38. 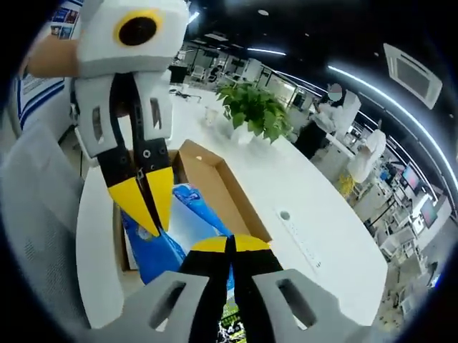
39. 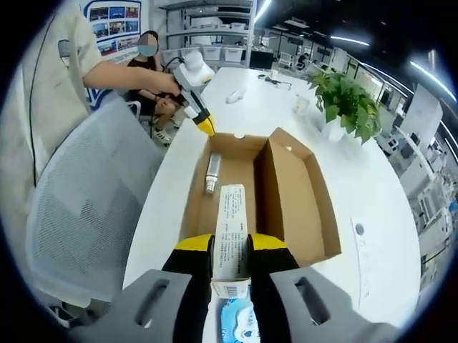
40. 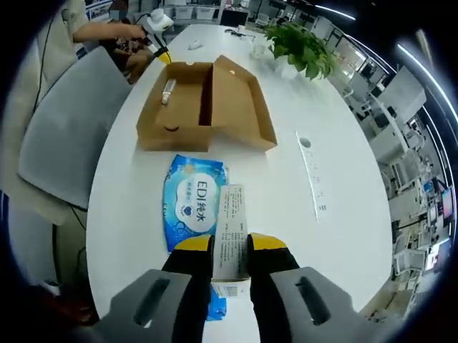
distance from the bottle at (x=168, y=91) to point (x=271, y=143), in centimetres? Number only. 33.3
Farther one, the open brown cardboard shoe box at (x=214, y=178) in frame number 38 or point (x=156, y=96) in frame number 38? open brown cardboard shoe box at (x=214, y=178) in frame number 38
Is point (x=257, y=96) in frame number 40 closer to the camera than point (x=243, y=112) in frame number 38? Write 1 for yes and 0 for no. 1
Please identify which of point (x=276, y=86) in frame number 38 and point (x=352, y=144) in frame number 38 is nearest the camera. point (x=352, y=144) in frame number 38
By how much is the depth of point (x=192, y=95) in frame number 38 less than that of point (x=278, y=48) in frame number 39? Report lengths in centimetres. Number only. 330.4
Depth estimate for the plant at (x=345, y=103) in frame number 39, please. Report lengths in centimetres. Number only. 40.8
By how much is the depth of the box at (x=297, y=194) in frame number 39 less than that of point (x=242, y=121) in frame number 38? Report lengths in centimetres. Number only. 29.0
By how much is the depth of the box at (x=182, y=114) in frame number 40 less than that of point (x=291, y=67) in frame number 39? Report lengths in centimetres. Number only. 409.9
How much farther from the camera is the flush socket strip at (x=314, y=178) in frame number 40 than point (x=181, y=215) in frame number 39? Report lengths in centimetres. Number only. 6.6
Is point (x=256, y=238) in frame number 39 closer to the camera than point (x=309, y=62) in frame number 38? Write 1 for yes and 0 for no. 1
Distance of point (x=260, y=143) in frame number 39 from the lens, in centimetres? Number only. 38.3
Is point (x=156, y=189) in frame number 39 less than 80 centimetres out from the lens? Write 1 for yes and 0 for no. 1
